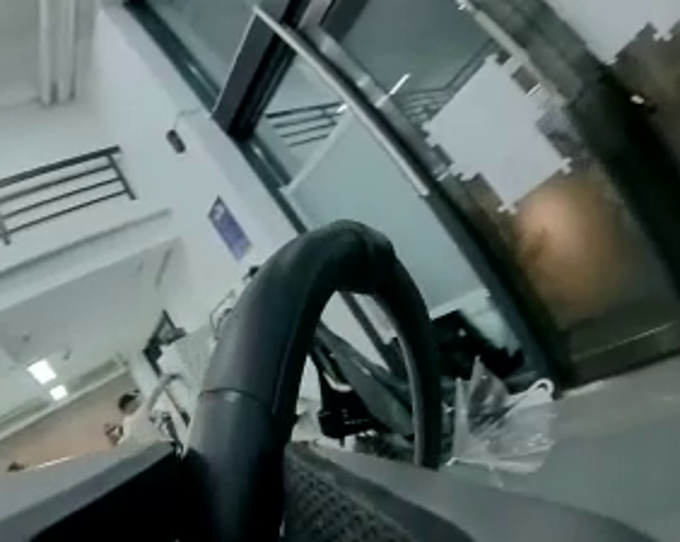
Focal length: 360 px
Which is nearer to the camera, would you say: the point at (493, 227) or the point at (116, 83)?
The point at (493, 227).
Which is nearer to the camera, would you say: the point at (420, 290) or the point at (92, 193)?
The point at (420, 290).
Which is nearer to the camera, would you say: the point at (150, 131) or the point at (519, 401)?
The point at (519, 401).
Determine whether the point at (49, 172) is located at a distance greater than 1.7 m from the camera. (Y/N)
Y.
